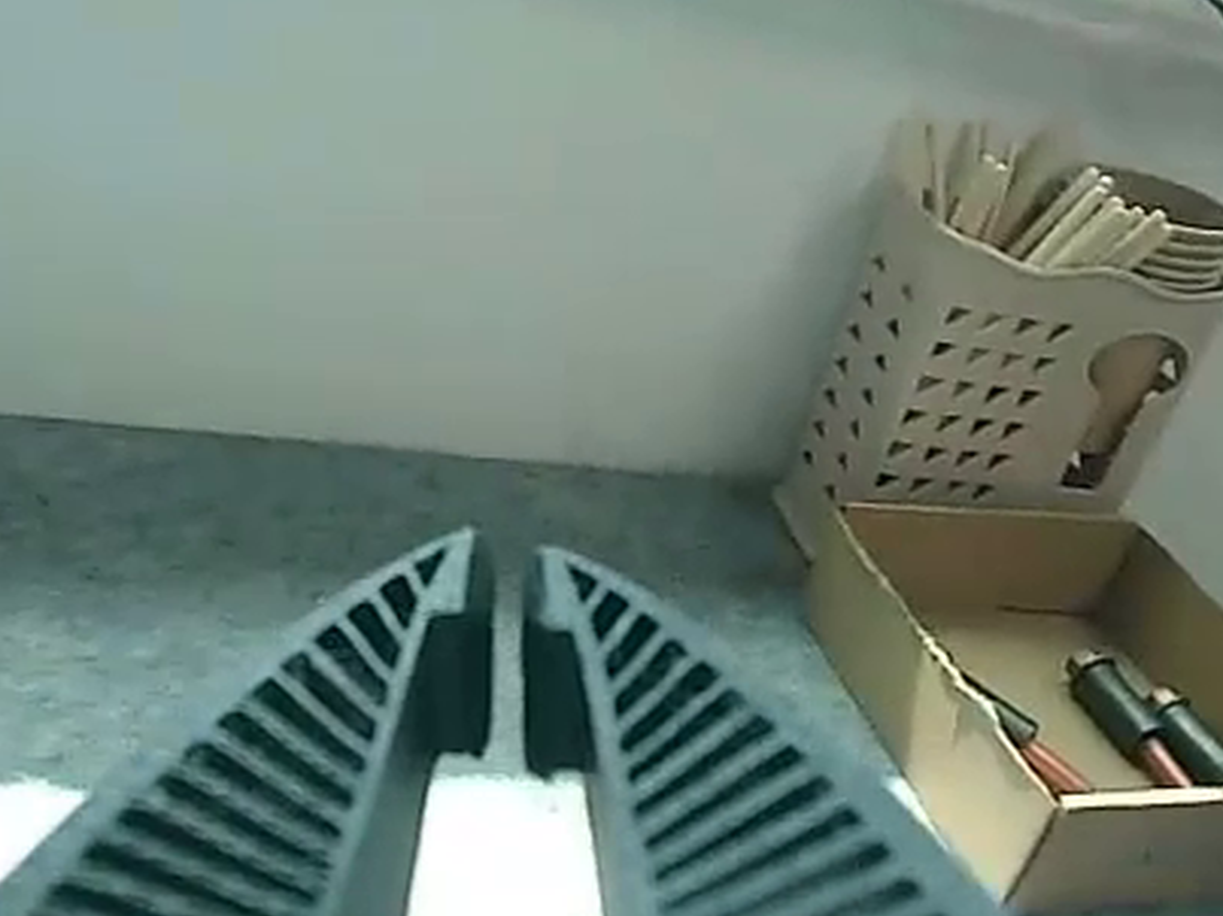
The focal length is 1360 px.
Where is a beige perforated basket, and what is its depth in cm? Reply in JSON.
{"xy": [987, 380], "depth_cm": 51.9}
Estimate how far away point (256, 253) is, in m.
0.50
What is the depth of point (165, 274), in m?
0.50
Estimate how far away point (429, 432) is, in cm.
56.1
